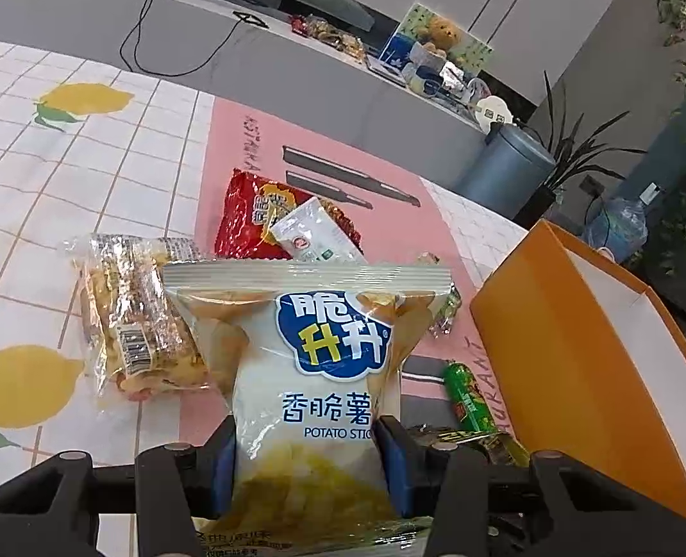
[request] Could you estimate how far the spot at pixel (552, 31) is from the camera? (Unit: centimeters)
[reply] 164.4 centimeters
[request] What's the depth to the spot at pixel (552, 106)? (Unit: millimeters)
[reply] 1854 millimeters
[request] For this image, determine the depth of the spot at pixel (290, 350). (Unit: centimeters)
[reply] 12.7 centimeters
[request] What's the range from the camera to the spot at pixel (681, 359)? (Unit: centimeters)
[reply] 40.3 centimeters
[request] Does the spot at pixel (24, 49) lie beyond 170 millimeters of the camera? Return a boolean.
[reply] true
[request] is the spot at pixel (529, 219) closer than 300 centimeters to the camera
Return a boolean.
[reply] true
